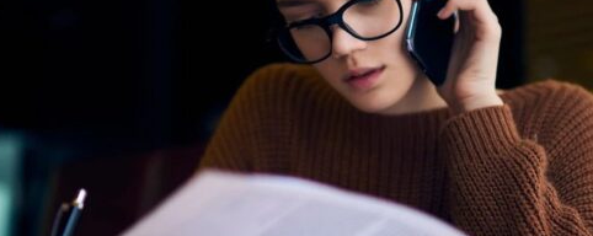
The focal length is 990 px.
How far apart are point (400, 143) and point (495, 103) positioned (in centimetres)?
24

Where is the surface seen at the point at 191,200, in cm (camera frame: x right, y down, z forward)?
(-7, 5, 64)

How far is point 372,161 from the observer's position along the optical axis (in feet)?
4.06

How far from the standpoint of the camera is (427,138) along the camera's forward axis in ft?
3.92

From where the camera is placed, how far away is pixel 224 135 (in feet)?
4.53

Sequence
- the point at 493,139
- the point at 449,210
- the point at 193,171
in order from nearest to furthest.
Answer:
the point at 493,139, the point at 449,210, the point at 193,171

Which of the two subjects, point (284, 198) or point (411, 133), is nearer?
point (284, 198)

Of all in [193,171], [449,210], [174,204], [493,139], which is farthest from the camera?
[193,171]

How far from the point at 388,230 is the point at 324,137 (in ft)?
2.09

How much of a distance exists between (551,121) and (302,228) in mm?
547

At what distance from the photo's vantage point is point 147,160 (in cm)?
180

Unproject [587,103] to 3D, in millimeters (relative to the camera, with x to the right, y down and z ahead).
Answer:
(331, -16, 1117)

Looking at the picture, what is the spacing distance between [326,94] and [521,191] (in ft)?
1.51

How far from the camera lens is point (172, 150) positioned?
70.0 inches

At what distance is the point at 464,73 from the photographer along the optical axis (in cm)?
102

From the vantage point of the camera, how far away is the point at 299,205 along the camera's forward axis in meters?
0.65

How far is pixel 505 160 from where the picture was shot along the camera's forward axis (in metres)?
0.92

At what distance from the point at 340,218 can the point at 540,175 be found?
1.05 feet

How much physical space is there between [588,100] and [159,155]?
2.90 feet

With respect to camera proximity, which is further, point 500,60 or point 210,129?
point 210,129

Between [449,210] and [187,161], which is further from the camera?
[187,161]

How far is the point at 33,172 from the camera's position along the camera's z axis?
5779 mm

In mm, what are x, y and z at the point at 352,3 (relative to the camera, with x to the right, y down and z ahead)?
(57, -118, 1011)
